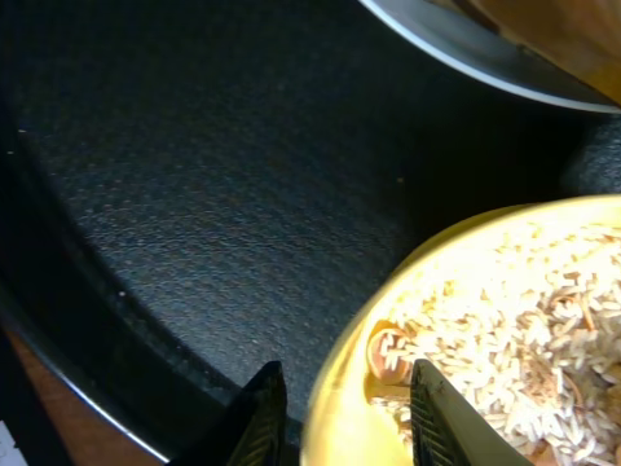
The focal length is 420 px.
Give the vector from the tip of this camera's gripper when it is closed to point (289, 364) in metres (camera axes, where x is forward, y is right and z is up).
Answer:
(0.047, -0.015, -0.010)

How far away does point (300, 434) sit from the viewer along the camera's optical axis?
5.85 inches

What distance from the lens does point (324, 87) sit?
0.116m

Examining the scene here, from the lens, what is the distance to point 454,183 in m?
0.116

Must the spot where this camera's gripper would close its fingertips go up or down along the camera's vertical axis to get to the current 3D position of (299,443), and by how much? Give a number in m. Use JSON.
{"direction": "down", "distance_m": 0.040}

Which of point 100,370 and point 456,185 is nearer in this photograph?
point 456,185

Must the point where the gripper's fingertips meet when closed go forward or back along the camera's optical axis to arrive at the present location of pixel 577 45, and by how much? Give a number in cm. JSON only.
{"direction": "back", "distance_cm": 2.6}

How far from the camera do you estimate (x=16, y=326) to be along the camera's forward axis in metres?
0.132

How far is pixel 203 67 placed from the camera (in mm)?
121

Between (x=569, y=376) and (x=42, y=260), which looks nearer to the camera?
(x=569, y=376)

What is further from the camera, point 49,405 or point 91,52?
point 49,405

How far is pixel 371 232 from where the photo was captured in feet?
0.408

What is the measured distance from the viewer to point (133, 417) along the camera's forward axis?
5.45 inches

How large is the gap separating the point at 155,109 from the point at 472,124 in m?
0.091

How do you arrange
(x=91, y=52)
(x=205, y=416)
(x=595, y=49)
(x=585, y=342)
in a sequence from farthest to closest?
(x=205, y=416), (x=91, y=52), (x=585, y=342), (x=595, y=49)

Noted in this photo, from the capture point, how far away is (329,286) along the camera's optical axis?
0.132 m

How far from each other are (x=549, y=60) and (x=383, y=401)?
9.6cm

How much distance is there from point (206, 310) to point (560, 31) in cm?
12.3

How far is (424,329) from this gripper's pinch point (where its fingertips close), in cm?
3.1

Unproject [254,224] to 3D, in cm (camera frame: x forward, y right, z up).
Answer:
(13.1, -1.7, 0.3)

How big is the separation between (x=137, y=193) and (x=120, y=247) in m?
0.020

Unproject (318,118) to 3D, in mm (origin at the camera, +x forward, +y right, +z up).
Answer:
(119, 3, 32)

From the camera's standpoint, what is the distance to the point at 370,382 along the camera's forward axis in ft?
0.390

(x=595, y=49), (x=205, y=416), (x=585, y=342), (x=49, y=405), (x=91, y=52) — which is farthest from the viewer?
(x=49, y=405)

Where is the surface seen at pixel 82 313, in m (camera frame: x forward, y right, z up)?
(0.141, -0.072, -0.026)
